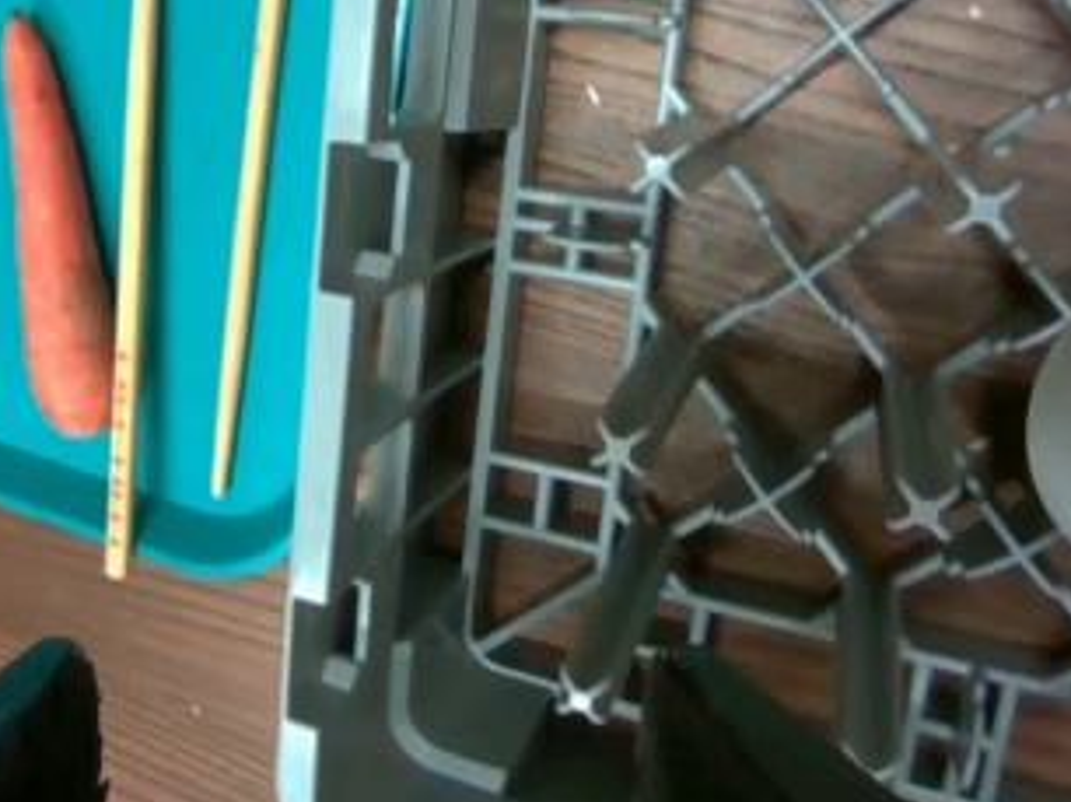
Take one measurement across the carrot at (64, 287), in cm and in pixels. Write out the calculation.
Actual span ≈ 11.7 cm
Endpoints: (47, 52), (75, 436)
Span in pixels = √((75 − 47)² + (436 − 52)²) = 385 px
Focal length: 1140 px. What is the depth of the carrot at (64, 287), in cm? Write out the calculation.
Depth = focal length × actual span ÷ span in pixels = 1140 × 11.7 ÷ 385 = 34.6 cm
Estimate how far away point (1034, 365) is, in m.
0.255
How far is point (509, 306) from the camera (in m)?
0.294
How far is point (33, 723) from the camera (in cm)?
8.0
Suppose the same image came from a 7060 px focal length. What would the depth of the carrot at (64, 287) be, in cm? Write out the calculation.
Depth = focal length × actual span ÷ span in pixels = 7060 × 11.7 ÷ 385 = 214.6 cm
